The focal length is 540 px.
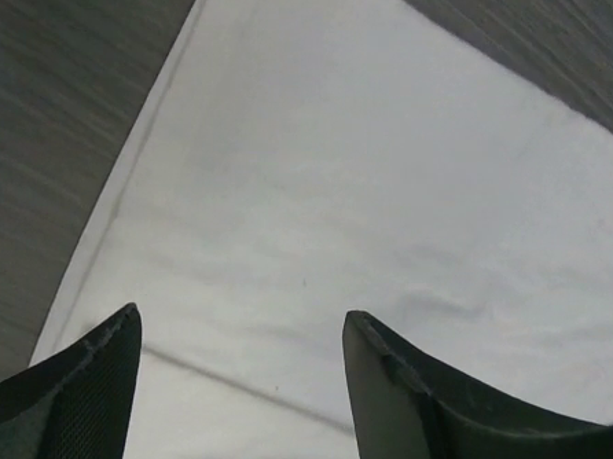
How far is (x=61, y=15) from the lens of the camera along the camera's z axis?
0.23m

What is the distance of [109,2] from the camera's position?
236mm

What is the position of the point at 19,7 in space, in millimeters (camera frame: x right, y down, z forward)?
(-124, -96, 226)

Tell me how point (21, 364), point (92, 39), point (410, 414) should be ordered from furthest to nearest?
point (21, 364) → point (92, 39) → point (410, 414)

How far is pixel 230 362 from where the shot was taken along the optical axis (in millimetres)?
295

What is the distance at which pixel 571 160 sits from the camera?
12.84 inches

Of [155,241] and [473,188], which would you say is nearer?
[155,241]

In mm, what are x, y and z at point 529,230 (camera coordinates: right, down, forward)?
(131, 1, 330)

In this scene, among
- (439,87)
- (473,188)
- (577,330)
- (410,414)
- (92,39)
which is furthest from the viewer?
(577,330)

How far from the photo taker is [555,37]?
0.30 metres

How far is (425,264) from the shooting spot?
1.036 feet

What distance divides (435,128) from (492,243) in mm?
79

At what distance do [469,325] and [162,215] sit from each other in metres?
0.20

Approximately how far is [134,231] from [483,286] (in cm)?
20.5

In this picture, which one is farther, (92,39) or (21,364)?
(21,364)

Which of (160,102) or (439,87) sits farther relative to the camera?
(439,87)

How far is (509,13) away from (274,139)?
0.14 metres

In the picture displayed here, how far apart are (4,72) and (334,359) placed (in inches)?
8.86

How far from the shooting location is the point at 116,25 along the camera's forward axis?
23.9cm

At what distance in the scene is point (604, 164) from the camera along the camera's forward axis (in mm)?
333

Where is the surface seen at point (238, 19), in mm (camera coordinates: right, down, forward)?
(-32, -98, 254)

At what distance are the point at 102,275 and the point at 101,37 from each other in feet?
0.37

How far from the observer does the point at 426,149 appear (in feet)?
0.98
